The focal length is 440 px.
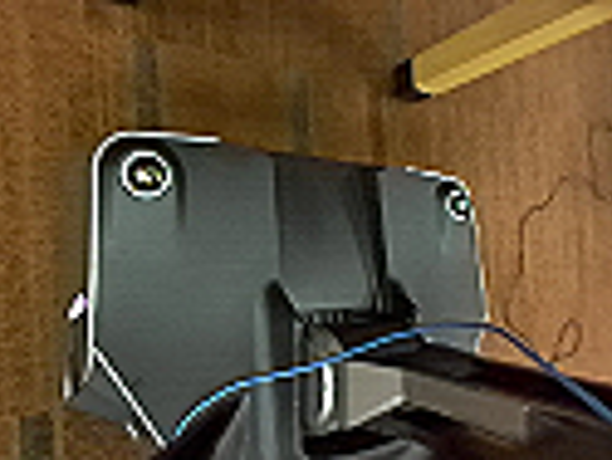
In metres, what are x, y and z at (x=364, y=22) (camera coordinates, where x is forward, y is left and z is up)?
(1.068, -0.142, 0.502)

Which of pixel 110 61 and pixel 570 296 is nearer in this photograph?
pixel 110 61

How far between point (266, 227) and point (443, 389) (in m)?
0.293

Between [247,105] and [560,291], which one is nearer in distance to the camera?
[247,105]

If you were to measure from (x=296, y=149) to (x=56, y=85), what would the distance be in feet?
1.475

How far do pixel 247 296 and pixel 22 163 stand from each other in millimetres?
431

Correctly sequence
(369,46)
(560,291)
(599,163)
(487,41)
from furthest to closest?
(599,163)
(560,291)
(369,46)
(487,41)

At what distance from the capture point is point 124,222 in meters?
0.499

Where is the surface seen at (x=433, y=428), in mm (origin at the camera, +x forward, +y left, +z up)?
(422, -122, -190)

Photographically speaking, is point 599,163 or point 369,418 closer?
point 369,418

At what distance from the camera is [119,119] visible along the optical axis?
76.3 centimetres

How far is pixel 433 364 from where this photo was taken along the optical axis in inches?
18.92

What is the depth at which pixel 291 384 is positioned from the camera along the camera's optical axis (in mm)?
517

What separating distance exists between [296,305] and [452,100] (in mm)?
880

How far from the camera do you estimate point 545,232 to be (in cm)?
144.5

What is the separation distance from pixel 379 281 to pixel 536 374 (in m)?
0.291

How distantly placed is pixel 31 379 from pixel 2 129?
38.4 cm

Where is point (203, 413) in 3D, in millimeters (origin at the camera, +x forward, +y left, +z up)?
(499, 115, -206)

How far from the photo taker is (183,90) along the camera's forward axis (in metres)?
0.823

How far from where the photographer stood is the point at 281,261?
24.11 inches

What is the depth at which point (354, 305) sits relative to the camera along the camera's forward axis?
0.668 m

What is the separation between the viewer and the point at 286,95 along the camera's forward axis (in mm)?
943

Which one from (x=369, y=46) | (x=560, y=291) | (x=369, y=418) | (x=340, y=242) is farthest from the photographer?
(x=560, y=291)
